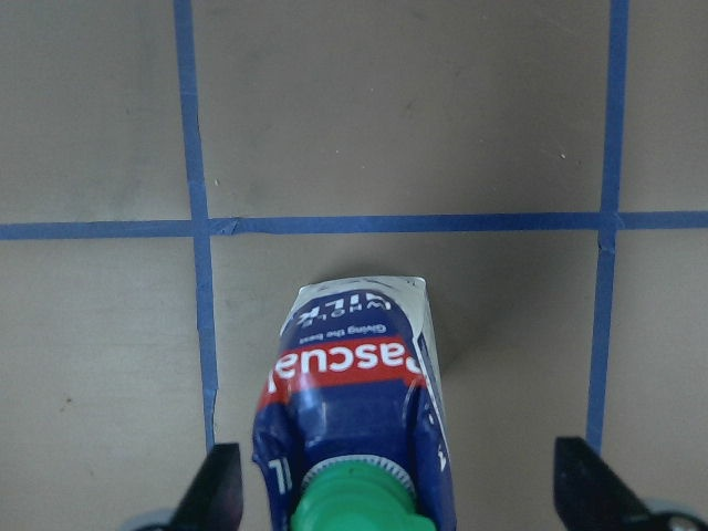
Q: Q: distance between point (x=474, y=308) and point (x=266, y=284) (meters)? Just the number.
A: 0.126
Q: What's the z-distance of point (x=224, y=340) from the camera (meters)? Just the number.
A: 0.316
Q: Give me the depth of point (x=352, y=29). Measure in meters. Just the number.
A: 0.281
Q: How far apart, point to point, are point (x=352, y=29) and point (x=224, y=340) (meters)? Just the number.
A: 0.197
Q: dist point (x=42, y=106) to point (x=633, y=168) (meters)? Just the number.
A: 0.340
